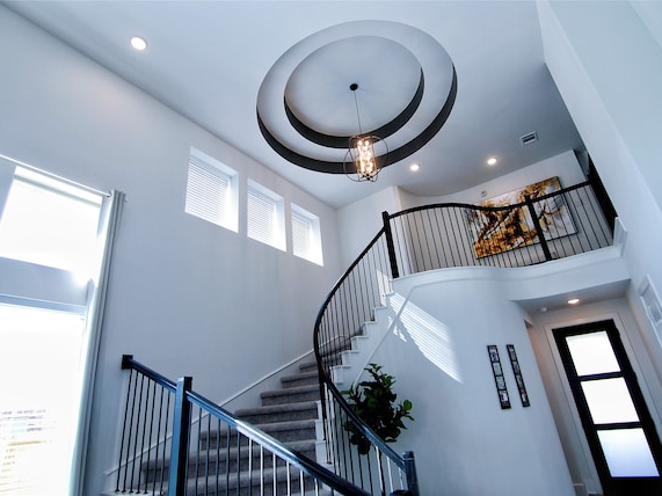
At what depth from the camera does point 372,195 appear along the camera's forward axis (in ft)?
23.9

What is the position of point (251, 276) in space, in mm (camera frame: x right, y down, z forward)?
(-1157, 410, 5077)

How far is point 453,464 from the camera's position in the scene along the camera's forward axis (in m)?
3.94

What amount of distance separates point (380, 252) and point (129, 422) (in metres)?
4.71

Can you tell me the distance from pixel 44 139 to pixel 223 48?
2053 mm

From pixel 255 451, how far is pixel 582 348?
16.4 feet

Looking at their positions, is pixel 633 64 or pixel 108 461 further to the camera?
pixel 108 461

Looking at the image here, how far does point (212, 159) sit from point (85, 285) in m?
2.55

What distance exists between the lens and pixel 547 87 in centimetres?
486

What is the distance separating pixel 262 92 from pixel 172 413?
4143 millimetres

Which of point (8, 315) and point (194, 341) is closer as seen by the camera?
point (8, 315)

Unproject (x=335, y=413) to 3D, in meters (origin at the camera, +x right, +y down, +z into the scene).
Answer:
(0.05, 1.83, 3.86)

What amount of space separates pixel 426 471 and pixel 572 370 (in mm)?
2904

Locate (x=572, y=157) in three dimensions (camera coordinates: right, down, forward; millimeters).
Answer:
(4341, -1639, 6188)

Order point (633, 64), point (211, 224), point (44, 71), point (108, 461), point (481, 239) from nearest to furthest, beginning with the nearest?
1. point (633, 64)
2. point (108, 461)
3. point (44, 71)
4. point (211, 224)
5. point (481, 239)

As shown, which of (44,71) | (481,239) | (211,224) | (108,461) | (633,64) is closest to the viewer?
(633,64)

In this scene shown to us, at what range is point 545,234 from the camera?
6.08 meters

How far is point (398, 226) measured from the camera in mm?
6867

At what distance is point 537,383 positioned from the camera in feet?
14.4

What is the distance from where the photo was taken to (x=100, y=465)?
9.72ft

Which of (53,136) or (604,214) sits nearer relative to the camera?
(53,136)

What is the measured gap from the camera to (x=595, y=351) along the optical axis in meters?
5.18

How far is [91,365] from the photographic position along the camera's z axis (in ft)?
9.76
